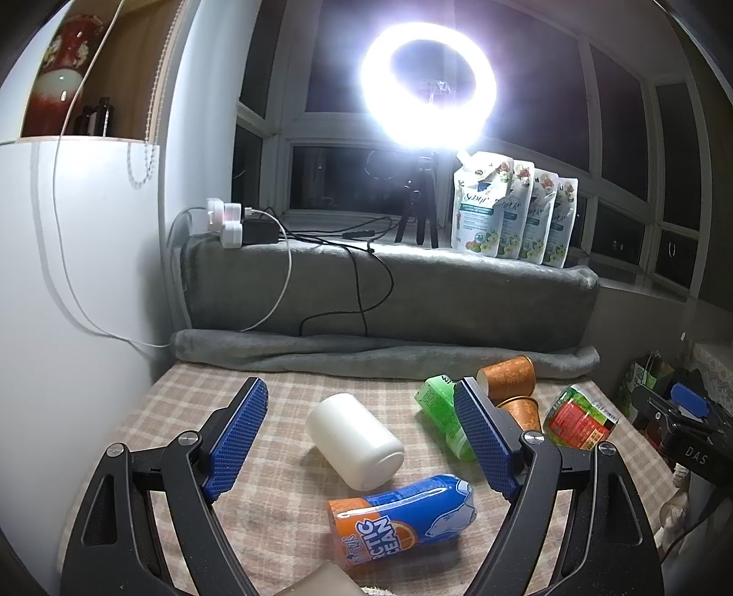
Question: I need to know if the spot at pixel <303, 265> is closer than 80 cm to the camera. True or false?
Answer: true

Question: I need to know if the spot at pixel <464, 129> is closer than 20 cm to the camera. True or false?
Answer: false

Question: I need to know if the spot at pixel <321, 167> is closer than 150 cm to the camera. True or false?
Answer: true

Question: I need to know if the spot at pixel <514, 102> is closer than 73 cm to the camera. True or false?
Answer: false

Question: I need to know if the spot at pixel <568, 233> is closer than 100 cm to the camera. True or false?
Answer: true

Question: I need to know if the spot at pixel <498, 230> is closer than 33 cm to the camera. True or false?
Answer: false

